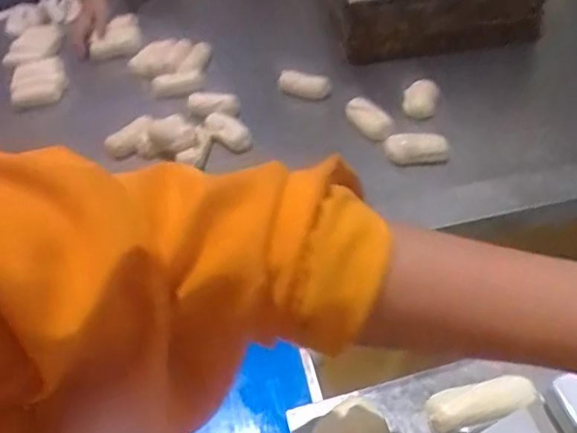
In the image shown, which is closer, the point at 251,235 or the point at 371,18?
the point at 251,235

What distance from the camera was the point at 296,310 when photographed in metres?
0.243

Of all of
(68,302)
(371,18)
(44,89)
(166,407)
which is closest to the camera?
(68,302)

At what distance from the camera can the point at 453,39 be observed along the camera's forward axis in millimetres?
943

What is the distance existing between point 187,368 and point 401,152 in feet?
1.847

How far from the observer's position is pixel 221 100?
93.2 cm

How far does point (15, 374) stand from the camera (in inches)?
9.41

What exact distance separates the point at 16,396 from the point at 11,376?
0.67 inches

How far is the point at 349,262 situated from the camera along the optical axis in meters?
0.250

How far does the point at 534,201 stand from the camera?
0.721 m

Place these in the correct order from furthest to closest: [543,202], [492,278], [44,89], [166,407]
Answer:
[44,89], [543,202], [166,407], [492,278]

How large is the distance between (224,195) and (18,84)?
3.854 feet

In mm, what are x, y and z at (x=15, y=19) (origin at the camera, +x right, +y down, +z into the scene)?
(-623, -448, 1274)

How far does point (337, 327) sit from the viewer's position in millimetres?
247

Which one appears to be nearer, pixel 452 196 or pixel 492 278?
pixel 492 278

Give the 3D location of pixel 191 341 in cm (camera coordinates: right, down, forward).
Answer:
(-5.0, 6.4, 28.6)

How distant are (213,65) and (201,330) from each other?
875 millimetres

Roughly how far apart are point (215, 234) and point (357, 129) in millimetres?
625

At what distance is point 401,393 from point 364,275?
216 millimetres

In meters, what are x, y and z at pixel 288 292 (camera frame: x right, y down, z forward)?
(0.000, 0.034, 0.249)

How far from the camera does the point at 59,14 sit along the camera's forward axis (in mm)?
1226

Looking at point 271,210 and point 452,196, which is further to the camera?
point 452,196

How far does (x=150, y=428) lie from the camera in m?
0.311
